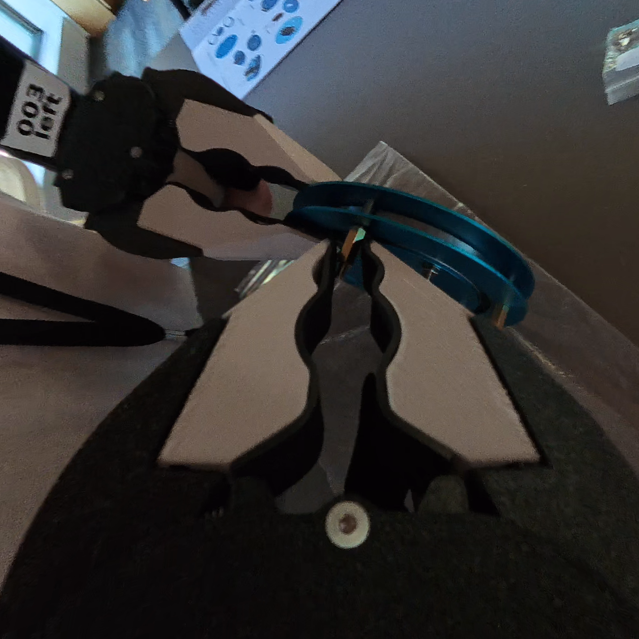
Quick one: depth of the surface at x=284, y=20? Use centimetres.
Close to 43.3 centimetres.
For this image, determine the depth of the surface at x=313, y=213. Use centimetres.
The camera is 14.8 centimetres from the surface at x=313, y=213.
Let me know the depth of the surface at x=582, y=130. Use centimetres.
Roughly 20.6 centimetres.
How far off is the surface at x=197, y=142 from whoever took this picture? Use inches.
It's 7.0 inches away.
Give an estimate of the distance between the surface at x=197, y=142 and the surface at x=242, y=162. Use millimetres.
roughly 24 millimetres
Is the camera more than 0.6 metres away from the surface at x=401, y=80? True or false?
False
